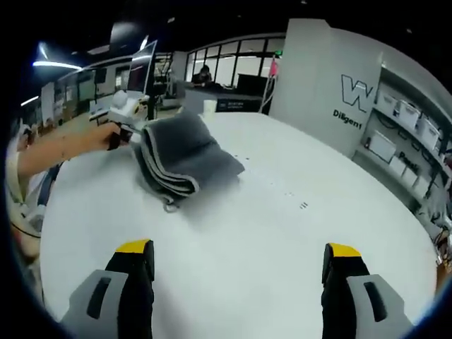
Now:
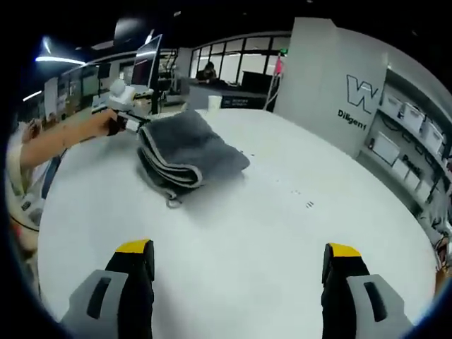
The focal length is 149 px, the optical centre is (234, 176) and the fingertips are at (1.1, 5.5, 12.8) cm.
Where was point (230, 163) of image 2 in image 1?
[225, 168]
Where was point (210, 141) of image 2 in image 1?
[206, 146]
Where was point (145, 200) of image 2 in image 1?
[143, 207]
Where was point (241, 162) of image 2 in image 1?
[235, 168]
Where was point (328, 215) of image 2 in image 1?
[323, 216]
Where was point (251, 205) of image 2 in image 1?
[246, 208]
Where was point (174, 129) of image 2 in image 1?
[171, 135]
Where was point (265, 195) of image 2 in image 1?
[259, 199]
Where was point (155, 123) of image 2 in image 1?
[152, 129]
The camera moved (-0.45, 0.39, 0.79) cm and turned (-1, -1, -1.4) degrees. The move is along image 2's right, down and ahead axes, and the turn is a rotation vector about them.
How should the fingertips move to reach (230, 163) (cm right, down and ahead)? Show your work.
In image 1: (225, 168)
Lens distortion: small
Corrected for the turn = (225, 168) rotated by (1, 1, 1.4) degrees = (228, 165)
Shift in x = 228 - 230 = -2 px, too small to triangulate
Estimated depth: about 27.5 cm
Right of the camera = (x - centre x) * depth / focal length = (230 - 234) * 27.5 / 149 = -0.7 cm
Down from the camera = (y - centre y) * depth / focal length = (163 - 176) * 27.5 / 149 = -2.4 cm
Offset = (right, down, depth) - fingertips = (-0.7, -2.4, 27.5) - (1.1, 5.5, 12.8) = (-1.8, -7.9, 14.7) cm
If I closed now, would that point be between the fingertips? no
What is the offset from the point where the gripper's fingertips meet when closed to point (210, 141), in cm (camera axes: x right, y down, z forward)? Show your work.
In image 1: (206, 146)
Lens distortion: small
Corrected for the turn = (206, 146) rotated by (1, 1, 1.4) degrees = (209, 143)
Shift in y = 143 - 141 = 2 px, too small to triangulate
Estimated depth: about 31.6 cm
Right of the camera: about -5.3 cm
Down from the camera: about -7.5 cm
Offset = (right, down, depth) - fingertips = (-5.3, -7.5, 31.6) - (1.1, 5.5, 12.8) = (-6.4, -13.0, 18.8) cm
If I closed now, would that point be between the fingertips? no
